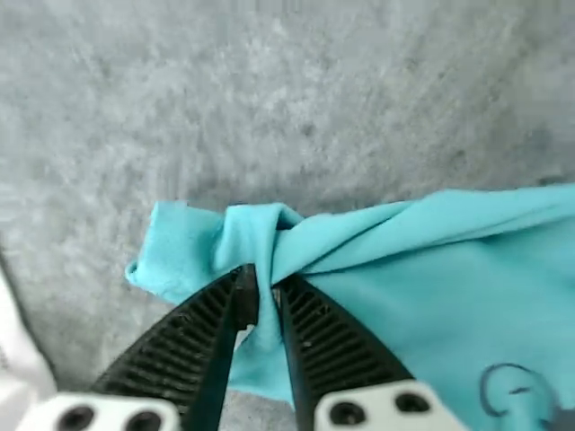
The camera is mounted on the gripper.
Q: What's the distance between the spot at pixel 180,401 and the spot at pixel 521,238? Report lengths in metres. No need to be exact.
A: The distance is about 0.11 metres.
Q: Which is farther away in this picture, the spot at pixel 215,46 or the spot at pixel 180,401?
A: The spot at pixel 215,46, it's more distant.
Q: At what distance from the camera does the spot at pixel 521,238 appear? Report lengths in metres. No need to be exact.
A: I'd say 0.12 metres.
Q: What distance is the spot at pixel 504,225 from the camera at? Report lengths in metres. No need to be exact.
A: The spot at pixel 504,225 sits about 0.12 metres away.
